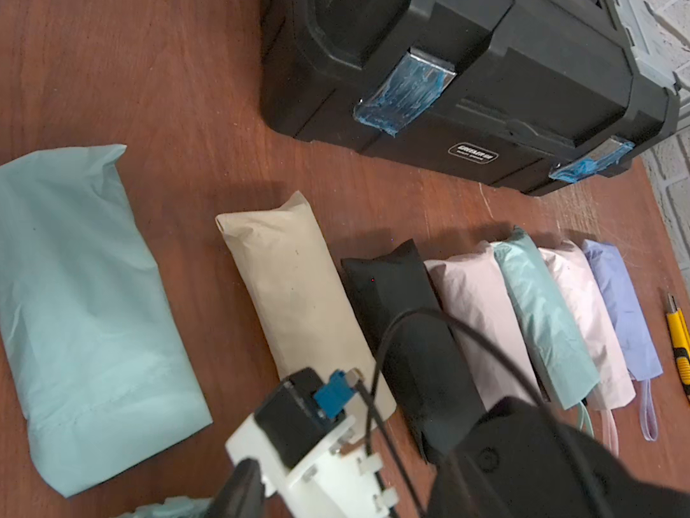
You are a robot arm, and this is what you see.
- what is distance of the empty mint sleeve at (72, 309) to the camera
I need it in millimetres. Return JSON.
- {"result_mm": 239}
- Which is closer: point (201, 425), point (459, 490)? Return JSON.
- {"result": "point (459, 490)"}
- Depth of point (107, 387) from the viewer, in millimetres? Return JSON.
- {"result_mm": 243}
- Estimate how far from the lens point (547, 185) is. I need it in millimetres. Return JSON.
- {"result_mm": 512}
